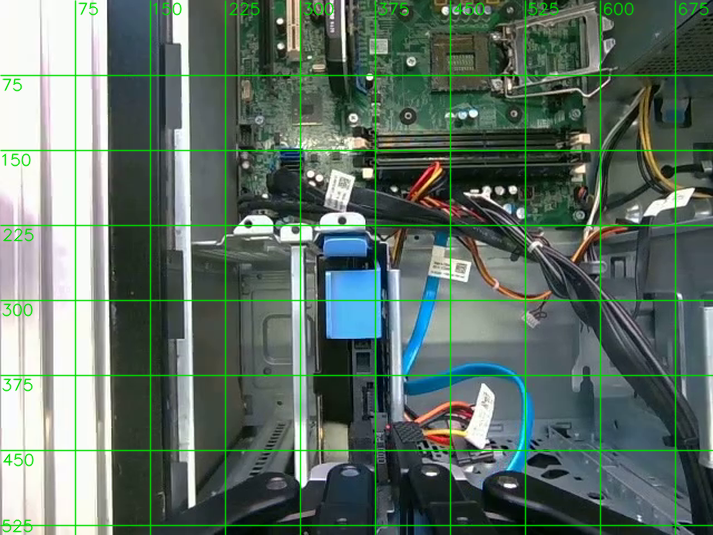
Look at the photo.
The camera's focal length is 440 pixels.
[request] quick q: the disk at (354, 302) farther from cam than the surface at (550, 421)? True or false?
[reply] False
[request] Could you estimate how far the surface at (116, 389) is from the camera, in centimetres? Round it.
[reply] Approximately 15 centimetres
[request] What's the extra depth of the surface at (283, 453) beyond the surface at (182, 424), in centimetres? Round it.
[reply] Approximately 10 centimetres
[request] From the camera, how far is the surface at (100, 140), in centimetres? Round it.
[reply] Approximately 33 centimetres
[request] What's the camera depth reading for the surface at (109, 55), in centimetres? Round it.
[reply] Approximately 15 centimetres
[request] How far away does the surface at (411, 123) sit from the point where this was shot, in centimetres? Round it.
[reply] Approximately 31 centimetres
